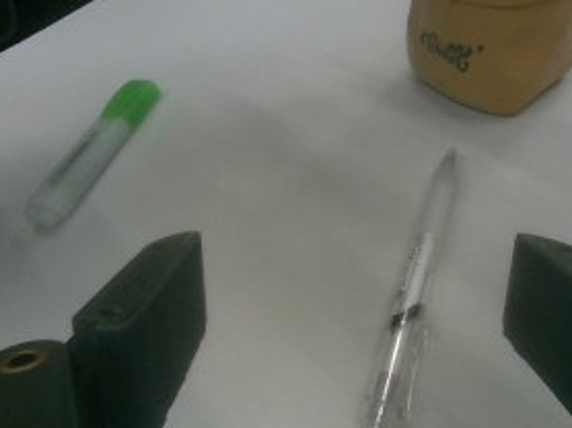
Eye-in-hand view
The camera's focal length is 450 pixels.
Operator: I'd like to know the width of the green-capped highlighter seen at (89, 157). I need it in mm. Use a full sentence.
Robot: To grasp the green-capped highlighter seen at (89, 157), the gripper must open about 24 millimetres.
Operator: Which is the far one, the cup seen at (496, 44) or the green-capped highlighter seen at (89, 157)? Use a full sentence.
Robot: In terms of distance to the camera, between the cup seen at (496, 44) and the green-capped highlighter seen at (89, 157) the larger belongs to the green-capped highlighter.
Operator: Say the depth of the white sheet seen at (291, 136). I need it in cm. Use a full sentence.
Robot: The range from the camera to the white sheet seen at (291, 136) is 25 centimetres.
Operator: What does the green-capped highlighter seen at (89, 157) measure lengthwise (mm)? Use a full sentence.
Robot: From one end to the other, the green-capped highlighter seen at (89, 157) is roughly 121 millimetres.
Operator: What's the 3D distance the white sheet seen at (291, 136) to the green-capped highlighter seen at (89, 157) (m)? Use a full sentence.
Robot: From the white sheet seen at (291, 136) to the green-capped highlighter seen at (89, 157) it is 0.12 metres.
